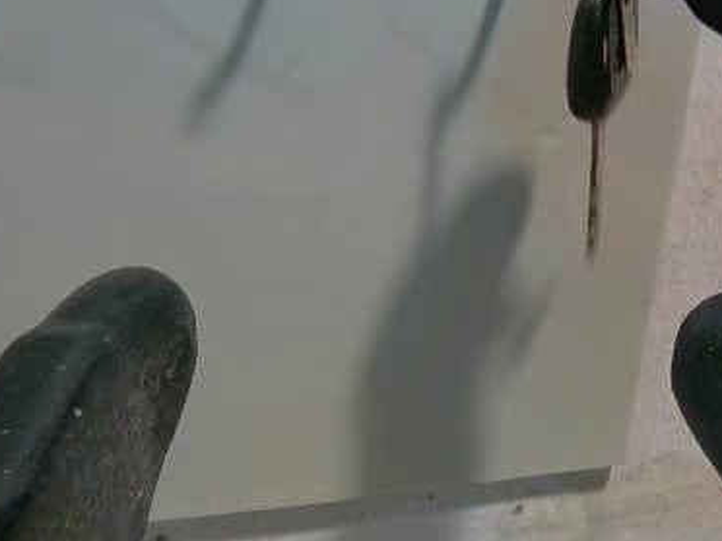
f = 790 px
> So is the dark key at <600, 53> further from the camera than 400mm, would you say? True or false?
false
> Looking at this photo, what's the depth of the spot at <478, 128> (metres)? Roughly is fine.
Somewhere near 0.22m.
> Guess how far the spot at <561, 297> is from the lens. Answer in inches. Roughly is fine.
10in or so.
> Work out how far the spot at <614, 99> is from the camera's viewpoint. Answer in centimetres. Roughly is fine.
Somewhere near 19cm.
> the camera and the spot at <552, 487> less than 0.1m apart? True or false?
false
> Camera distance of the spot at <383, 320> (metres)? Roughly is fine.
0.23m, roughly.
